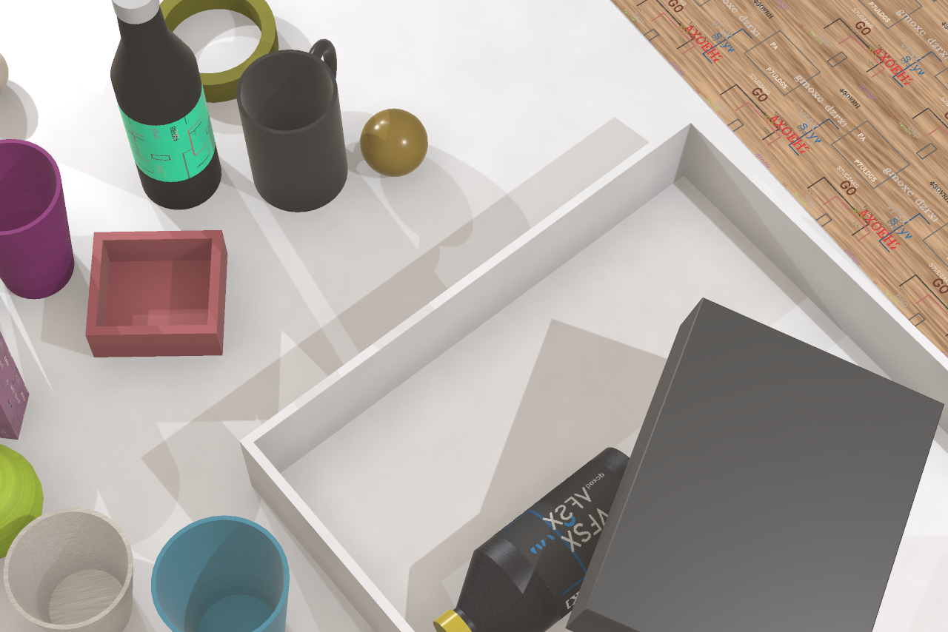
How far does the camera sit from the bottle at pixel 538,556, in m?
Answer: 1.38
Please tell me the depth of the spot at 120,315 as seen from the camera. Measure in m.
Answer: 1.54
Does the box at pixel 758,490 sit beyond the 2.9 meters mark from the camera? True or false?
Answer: false
